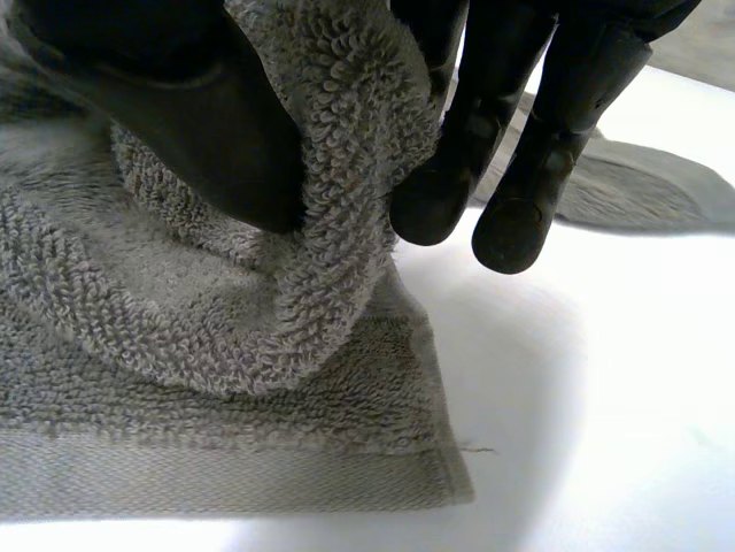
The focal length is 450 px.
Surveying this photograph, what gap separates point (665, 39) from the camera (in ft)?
1.916

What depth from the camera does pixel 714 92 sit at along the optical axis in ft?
1.811

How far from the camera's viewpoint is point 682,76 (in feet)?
1.922

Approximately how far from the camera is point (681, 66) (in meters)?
0.585

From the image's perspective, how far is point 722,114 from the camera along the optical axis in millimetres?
487

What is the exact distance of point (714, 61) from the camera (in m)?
0.563
